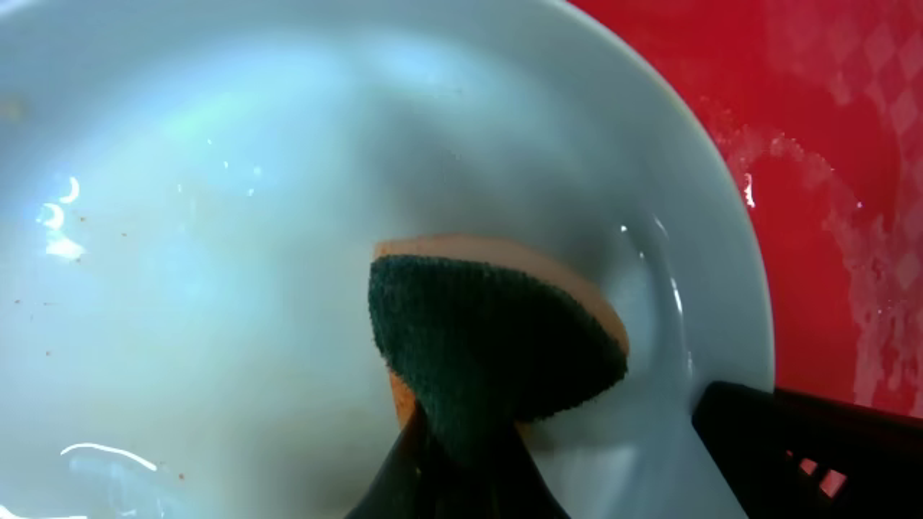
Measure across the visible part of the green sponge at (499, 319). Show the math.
Physical size ≈ 2.9 cm
Edges: (401, 378), (553, 287)
Apparent size = sqrt((553 - 401)^2 + (378 - 287)^2) = 177 px
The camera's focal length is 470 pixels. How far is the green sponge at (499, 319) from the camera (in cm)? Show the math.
Distance = focal length * physical size / apparent size = 470 * 2.9 / 177 = 7.7 cm
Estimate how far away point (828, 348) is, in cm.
15.5
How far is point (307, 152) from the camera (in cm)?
8.9
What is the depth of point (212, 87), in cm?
8.3
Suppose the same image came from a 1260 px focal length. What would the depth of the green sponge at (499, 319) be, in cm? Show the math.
Distance = focal length * physical size / apparent size = 1260 * 2.9 / 177 = 20.6 cm
